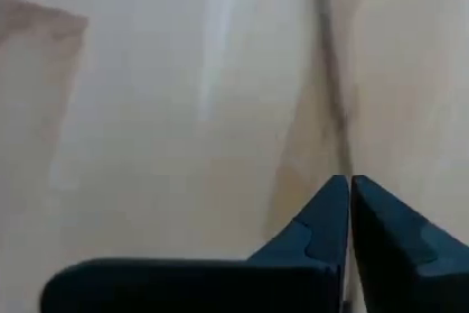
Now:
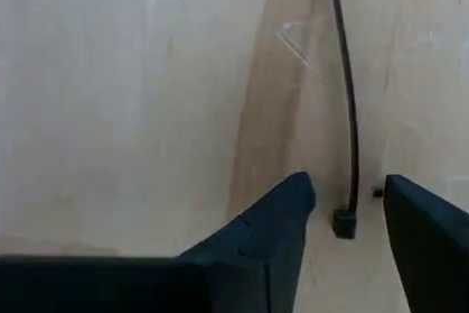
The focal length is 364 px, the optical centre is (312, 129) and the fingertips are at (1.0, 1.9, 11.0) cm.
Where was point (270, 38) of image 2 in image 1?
[290, 163]
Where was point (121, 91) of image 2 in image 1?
[170, 209]
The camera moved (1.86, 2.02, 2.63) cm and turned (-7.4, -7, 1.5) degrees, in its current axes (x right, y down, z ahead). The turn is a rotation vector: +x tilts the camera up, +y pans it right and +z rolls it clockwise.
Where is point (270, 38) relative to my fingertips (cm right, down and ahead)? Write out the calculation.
In image 1: (290, 163)
Lens distortion: small
With the camera's turn undone = (290, 163) rotated by (7.4, 7, -1.5) degrees = (335, 116)
Parallax in y = 116 − 38 = 78 px
Pixels from centre = 116 − 129 = -13 px
Depth = (focal length × move down − pixels from centre × move ahead) ÷ parallax = (364 × 2.02 − (-13) × 2.63) ÷ 78 = (735.28 − (-34.19)) ÷ 78 = 769.47 ÷ 78 = 9.9 cm
Right of the camera = (x − centre x) × depth ÷ focal length = (270 − 312) × 9.9 ÷ 364 = -1.1 cm
Down from the camera = (y − centre y) × depth ÷ focal length = (38 − 129) × 9.9 ÷ 364 = -2.5 cm
From the fingertips = (right, down, depth) − fingertips = (-1.1, -2.5, 9.9) − (1.0, 1.9, 11.0) = (-2.1, -4.4, -1.1) cm
Between the fingers? no
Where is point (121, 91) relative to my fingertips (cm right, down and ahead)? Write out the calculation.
In image 1: (170, 209)
Lens distortion: small
With the camera's turn undone = (170, 209) rotated by (7.4, 7, -1.5) degrees = (223, 162)
Parallax in x = 223 − 121 = 102 px
Pixels from centre = 223 − 312 = -89 px
Depth = (focal length × move right − pixels from centre × move ahead) ÷ parallax = (364 × 1.86 − (-89) × 2.63) ÷ 102 = (677.04 − (-234.07)) ÷ 102 = 911.11 ÷ 102 = 8.9 cm
Right of the camera = (x − centre x) × depth ÷ focal length = (121 − 312) × 8.9 ÷ 364 = -4.7 cm
Down from the camera = (y − centre y) × depth ÷ focal length = (91 − 129) × 8.9 ÷ 364 = -0.9 cm
From the fingertips = (right, down, depth) − fingertips = (-4.7, -0.9, 8.9) − (1.0, 1.9, 11.0) = (-5.7, -2.8, -2.1) cm
Between the fingers? no
